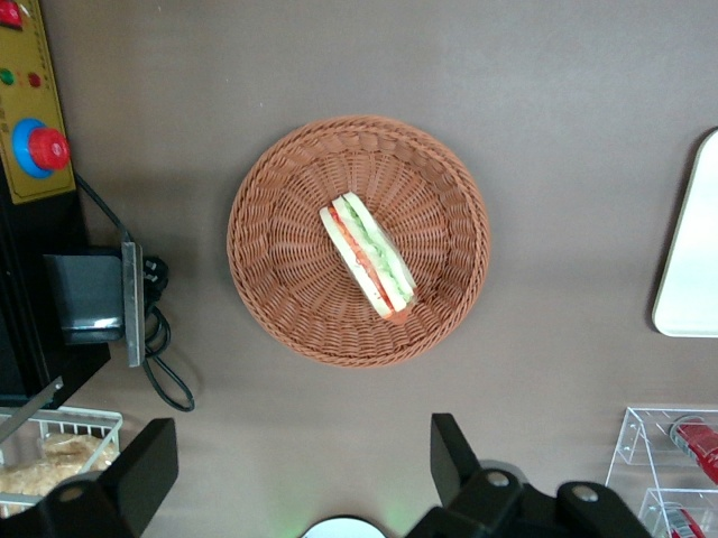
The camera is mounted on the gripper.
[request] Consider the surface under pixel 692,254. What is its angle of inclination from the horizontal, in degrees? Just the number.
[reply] 1
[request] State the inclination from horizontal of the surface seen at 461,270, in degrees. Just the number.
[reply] 62
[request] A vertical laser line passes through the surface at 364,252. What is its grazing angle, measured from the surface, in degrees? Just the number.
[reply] 46
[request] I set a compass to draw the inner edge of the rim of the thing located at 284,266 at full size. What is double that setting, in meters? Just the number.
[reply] 0.275
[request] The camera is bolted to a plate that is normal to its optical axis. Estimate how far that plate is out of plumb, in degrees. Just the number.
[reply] 71
